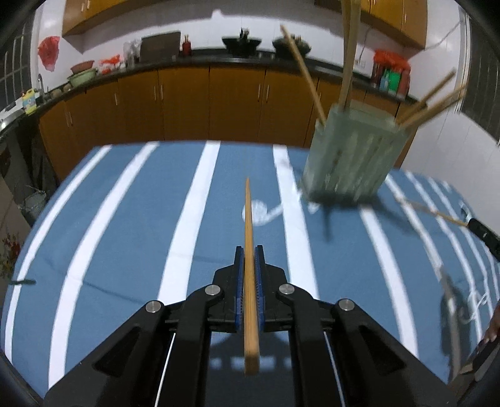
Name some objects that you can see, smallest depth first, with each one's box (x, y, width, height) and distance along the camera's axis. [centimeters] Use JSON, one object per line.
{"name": "pale green plastic container", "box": [301, 101, 107, 103], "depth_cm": 22.3}
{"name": "red sauce bottle", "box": [182, 35, 10, 21], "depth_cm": 128.3}

